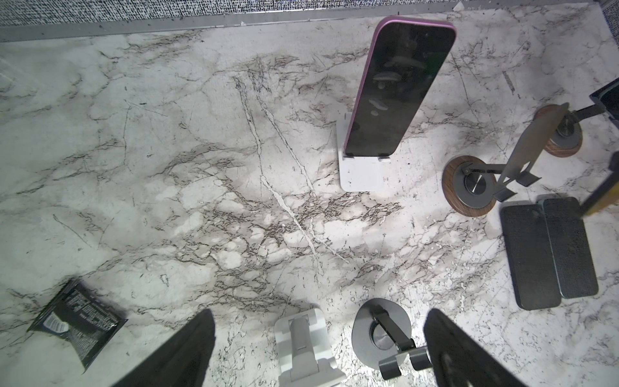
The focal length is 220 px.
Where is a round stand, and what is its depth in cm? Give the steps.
Location: (467, 191)
Endpoints: (469, 155), (469, 216)
Apparent size = 216 − 155 = 61 px
Physical size ≈ 9.3 cm
Distance from the camera = focal length × physical size ÷ apparent size = 220 × 9.3 ÷ 61 = 33.5 cm
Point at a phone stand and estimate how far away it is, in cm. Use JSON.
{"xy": [359, 170], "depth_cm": 32.4}
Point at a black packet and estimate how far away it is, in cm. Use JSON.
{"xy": [74, 317], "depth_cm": 23.7}
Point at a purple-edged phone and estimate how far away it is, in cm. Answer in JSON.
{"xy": [411, 43], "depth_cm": 18.2}
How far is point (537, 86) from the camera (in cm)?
40.4
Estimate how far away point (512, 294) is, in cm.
33.0
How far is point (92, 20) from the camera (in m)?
0.334
